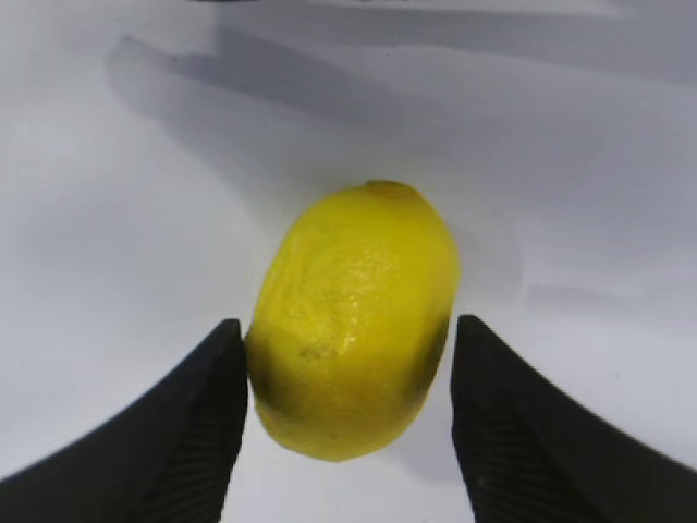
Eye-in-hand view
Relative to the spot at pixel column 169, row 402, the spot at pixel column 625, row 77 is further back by 3 inches.
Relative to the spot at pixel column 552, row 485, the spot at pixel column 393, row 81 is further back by 3 inches.
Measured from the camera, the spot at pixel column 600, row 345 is 6 inches away.
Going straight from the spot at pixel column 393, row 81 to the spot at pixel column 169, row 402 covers 4 inches.
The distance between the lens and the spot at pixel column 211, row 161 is 6 inches.
